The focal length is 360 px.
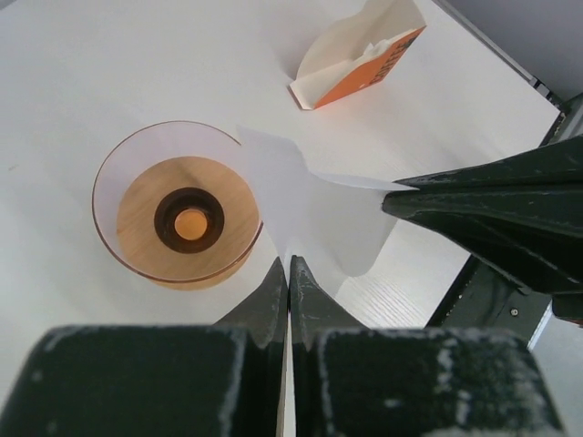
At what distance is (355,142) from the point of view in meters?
0.519

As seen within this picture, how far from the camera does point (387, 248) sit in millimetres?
489

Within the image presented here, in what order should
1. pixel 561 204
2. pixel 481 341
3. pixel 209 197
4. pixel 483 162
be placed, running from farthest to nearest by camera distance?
pixel 483 162
pixel 209 197
pixel 561 204
pixel 481 341

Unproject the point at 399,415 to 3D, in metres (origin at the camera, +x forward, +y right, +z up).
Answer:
(0.030, 0.009, -0.016)

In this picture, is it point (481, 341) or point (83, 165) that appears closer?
point (481, 341)

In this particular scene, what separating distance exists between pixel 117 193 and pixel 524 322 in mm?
541

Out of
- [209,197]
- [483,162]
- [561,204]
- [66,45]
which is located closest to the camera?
[561,204]

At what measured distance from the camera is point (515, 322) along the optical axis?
0.497 metres

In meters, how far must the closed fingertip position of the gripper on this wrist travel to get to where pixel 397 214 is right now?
0.052

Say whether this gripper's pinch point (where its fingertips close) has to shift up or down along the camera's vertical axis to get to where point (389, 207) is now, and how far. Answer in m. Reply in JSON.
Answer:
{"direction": "up", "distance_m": 0.024}

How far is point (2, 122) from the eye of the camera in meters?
0.429

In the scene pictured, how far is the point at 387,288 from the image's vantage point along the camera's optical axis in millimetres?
477

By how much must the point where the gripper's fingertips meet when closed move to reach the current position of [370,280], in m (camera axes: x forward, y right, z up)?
(0.325, 0.103, -0.062)

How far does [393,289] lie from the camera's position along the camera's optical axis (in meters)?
0.479

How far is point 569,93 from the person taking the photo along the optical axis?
648mm

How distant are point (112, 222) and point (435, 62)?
1.808 feet

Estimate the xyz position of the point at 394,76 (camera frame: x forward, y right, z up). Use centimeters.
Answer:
(55.9, 15.8, 22.8)

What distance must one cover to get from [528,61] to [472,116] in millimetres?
207

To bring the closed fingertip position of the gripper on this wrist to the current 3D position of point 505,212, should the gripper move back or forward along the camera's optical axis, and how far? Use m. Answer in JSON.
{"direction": "back", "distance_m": 0.025}

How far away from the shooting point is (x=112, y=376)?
0.104 ft

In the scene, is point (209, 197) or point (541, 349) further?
point (541, 349)

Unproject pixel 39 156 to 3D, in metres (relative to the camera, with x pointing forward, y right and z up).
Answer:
(0.429, -0.310, 0.079)

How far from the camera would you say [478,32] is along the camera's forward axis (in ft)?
2.077

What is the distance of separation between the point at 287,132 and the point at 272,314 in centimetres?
44.0

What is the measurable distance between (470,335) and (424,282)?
490 millimetres

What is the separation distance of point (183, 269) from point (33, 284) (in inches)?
8.88

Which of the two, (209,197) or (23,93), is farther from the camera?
(23,93)
